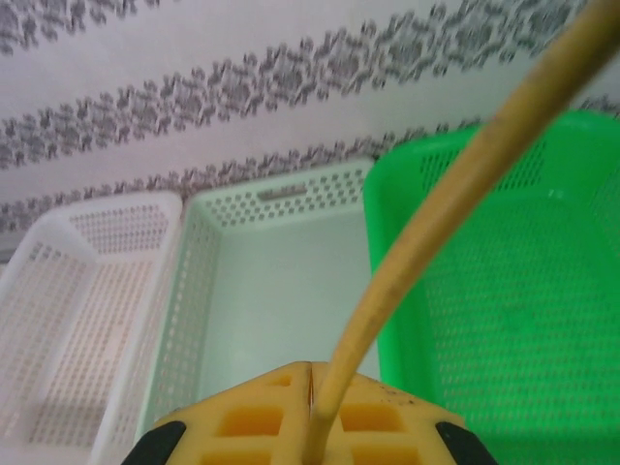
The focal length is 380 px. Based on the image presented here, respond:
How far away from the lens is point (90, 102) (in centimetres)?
43.3

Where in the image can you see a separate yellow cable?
[426, 243]

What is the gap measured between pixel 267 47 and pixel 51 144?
33.3 centimetres

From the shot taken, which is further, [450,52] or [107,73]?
[107,73]

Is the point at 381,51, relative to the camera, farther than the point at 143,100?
No

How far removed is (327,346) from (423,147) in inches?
9.75

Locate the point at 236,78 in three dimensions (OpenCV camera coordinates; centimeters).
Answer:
(-7.6, -16.4, 39.5)

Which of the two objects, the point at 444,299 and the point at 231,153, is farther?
the point at 231,153

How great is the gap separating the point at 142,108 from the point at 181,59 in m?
0.089

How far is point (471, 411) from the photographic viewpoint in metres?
0.355

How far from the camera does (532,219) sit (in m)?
0.434

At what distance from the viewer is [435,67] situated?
0.367 m

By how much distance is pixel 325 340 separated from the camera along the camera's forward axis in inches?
17.17

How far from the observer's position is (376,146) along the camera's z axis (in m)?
0.459

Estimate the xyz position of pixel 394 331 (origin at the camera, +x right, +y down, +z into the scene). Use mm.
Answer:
(73, 82, 329)

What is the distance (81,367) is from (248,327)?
24.7cm

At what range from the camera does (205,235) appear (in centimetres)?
52.6

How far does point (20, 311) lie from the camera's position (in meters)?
0.515
